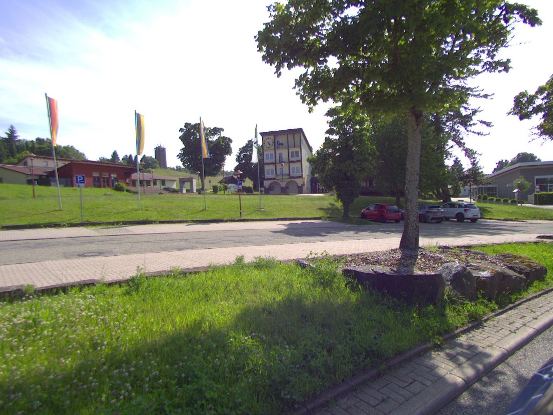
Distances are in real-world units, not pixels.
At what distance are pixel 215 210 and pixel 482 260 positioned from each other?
76.9 feet

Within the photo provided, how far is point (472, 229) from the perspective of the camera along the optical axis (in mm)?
21714

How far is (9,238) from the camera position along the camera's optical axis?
13.9 meters

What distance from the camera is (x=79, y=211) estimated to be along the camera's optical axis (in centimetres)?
2215

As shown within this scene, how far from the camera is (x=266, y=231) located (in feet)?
61.1

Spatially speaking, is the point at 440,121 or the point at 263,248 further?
the point at 440,121

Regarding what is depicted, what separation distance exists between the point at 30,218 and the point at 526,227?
31.6 m

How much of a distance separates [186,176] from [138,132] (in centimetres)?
4838

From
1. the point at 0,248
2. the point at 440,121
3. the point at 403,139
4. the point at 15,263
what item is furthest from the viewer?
the point at 440,121

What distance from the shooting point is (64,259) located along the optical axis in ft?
30.7

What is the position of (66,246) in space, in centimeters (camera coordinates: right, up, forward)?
(-740, -131, 1196)

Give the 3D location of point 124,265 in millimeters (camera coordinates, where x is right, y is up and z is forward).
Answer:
(-3611, -1330, 8107)

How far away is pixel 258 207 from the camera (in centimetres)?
2992

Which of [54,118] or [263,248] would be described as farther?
[54,118]

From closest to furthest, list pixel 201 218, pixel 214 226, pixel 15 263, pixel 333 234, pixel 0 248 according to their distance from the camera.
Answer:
1. pixel 15 263
2. pixel 0 248
3. pixel 333 234
4. pixel 214 226
5. pixel 201 218

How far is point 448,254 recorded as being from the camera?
6.57m

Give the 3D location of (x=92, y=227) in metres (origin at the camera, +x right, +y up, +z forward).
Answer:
(-10.38, -1.11, 19.23)

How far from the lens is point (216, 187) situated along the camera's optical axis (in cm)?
7850

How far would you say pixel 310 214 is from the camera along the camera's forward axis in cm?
2947

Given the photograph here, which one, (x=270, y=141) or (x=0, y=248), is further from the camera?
(x=270, y=141)

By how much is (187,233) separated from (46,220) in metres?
9.42

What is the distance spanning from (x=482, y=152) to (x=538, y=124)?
2373 centimetres

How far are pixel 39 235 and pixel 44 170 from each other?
57952 millimetres
